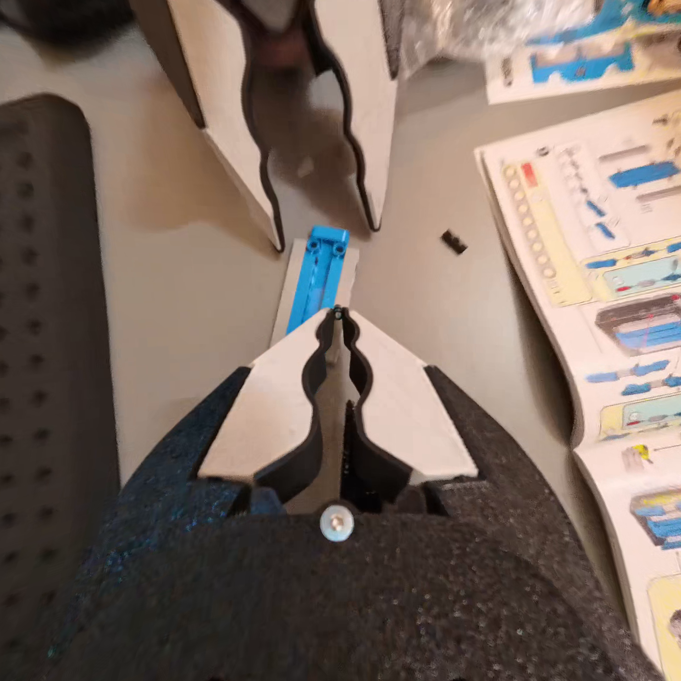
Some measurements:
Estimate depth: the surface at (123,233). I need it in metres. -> 0.191 m
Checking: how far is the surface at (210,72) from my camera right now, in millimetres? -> 117 mm
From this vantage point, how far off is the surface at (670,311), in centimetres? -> 14.1 cm
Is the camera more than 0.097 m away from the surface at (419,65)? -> yes
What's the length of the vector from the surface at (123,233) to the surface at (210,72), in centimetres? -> 12.4 cm
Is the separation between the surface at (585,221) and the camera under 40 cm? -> yes
